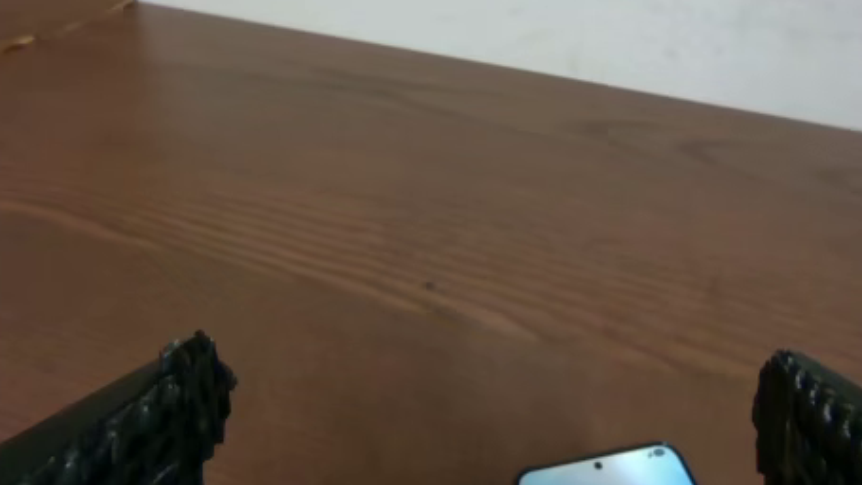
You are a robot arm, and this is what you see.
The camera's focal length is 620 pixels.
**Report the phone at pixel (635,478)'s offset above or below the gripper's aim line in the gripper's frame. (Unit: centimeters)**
15.0 centimeters down.

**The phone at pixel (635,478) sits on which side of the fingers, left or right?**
Right.

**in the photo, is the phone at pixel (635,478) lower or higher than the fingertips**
Lower.

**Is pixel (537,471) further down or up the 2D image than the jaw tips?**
Down.

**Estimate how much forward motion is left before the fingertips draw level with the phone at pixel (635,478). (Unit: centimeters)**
9.7 centimeters.

